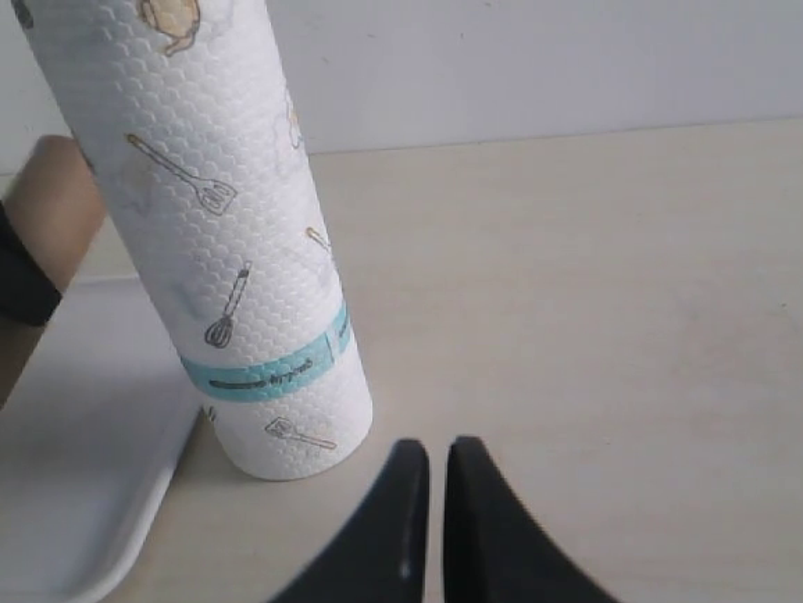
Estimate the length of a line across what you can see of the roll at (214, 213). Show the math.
Actual size: about 7.8 cm
Edge pixels: (130, 254), (308, 168)
Apparent size = sqrt((308 - 130)^2 + (254 - 168)^2) = 198 px
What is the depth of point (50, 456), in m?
0.37
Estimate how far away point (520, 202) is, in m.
0.56
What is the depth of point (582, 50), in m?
0.61
